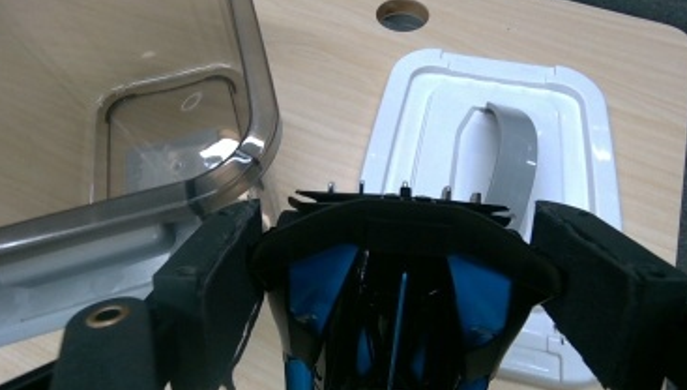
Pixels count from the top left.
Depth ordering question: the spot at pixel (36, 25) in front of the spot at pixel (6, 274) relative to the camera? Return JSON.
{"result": false}
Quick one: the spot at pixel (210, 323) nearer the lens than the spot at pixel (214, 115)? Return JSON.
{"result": true}
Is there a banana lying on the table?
No, there is no banana on the table.
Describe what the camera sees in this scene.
A black and blue gripper reaches over a light wood-grain tabletop. A clear, brownish-tinted plastic container stands on the left, and a white plastic lid with a grey handle lies on the right. There is also a round hole in the tabletop near the top.
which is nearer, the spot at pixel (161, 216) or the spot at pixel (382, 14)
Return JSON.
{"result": "spot at pixel (161, 216)"}
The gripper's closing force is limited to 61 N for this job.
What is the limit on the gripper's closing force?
61 N
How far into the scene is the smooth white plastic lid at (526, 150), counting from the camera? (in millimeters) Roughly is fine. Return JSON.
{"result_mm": 241}
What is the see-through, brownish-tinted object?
It is a plastic container.
